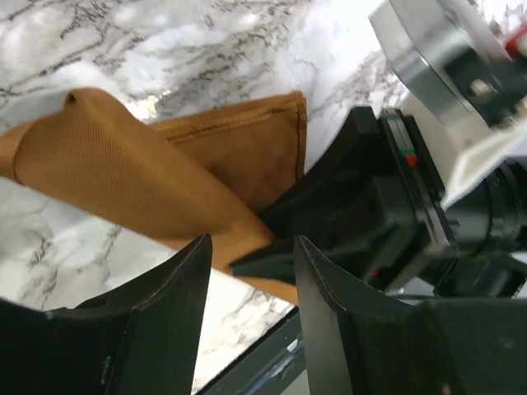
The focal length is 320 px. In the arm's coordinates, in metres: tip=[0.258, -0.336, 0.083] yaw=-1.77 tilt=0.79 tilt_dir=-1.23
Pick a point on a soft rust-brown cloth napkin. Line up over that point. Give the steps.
Soft rust-brown cloth napkin: at (176, 180)
Where the gripper would land: (218, 218)
Error right in the image ~ -0.020 m
Error up in the image ~ 0.027 m
Image right, in the arm's axes = (cos(yaw), sin(yaw)) = (cos(-1.77), sin(-1.77)) = (-0.198, -0.980)
Image up, in the arm's axes = (-sin(yaw), cos(yaw)) = (0.980, -0.198)
Move = error right * image right + error up * image up = -0.020 * (-0.198, -0.980) + 0.027 * (0.980, -0.198) = (0.030, 0.014) m
Target = tip + move = (0.258, -0.336) + (0.030, 0.014) = (0.288, -0.322) m
Distance to move = sqrt(0.030**2 + 0.014**2) = 0.033 m
Lined up before moving (within 0.02 m)? 0.033 >= 0.02, so no
